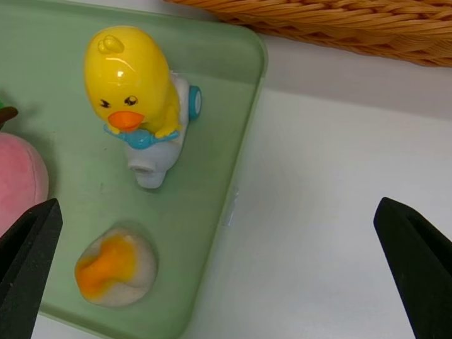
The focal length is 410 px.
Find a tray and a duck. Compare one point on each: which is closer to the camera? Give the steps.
Tray: at (5, 46), depth ≈ 39.5 cm
Duck: at (131, 92), depth ≈ 23.5 cm
Compare the depths: 23.5 < 39.5
Answer: duck
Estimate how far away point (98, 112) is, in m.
0.251
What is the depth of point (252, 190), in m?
0.323
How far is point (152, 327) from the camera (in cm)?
32.0
